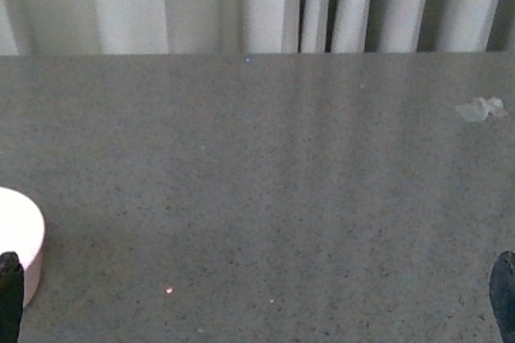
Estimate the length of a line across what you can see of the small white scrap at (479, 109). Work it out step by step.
Real size ≈ 5.2 cm
Opposite edges: (457, 111), (504, 107)
Size in the image = sqrt((504 - 457)^2 + (111 - 107)^2) = 47 px
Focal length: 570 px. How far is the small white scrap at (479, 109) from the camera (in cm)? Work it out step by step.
Distance = focal length * real size / size in the image = 570 * 5.2 / 47 = 63.1 cm
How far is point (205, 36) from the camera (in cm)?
70.0
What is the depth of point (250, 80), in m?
0.654
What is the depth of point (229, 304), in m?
0.379
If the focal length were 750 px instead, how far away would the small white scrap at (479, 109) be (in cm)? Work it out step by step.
Distance = focal length * real size / size in the image = 750 * 5.2 / 47 = 83.0 cm
